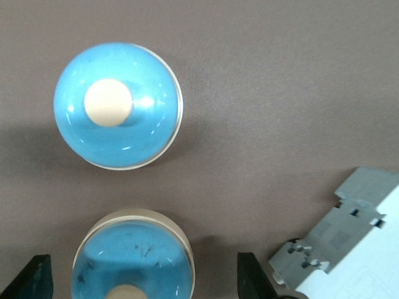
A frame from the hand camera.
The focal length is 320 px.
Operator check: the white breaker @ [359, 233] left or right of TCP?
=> right
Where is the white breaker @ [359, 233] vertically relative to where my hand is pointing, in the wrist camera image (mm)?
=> up: 22
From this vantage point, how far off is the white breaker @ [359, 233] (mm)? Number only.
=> 140
